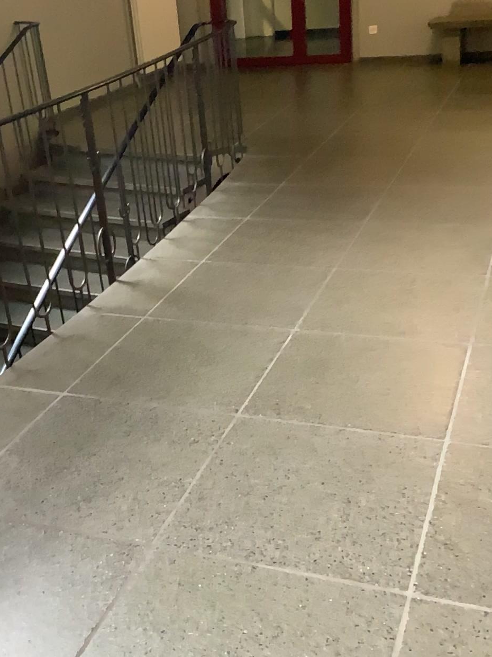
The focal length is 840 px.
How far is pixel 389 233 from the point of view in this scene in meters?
4.36

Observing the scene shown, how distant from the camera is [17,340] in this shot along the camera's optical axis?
3289 millimetres

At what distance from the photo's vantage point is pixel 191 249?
14.3 feet

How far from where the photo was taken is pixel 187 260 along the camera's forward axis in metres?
4.21

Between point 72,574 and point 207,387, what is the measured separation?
0.99m

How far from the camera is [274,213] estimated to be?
478 centimetres

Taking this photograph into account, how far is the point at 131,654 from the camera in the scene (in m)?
1.94

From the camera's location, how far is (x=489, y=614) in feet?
6.44

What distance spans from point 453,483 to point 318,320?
46.8 inches

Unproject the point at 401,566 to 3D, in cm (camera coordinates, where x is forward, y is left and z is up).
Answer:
(213, -39, -59)

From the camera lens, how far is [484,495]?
2362mm

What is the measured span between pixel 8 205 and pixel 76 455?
4.17 feet

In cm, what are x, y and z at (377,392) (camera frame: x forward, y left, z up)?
(292, -45, -22)

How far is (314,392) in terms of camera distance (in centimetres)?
296

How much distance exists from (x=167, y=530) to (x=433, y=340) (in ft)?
4.57

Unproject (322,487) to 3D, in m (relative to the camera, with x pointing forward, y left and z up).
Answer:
(2.47, -0.22, -0.46)
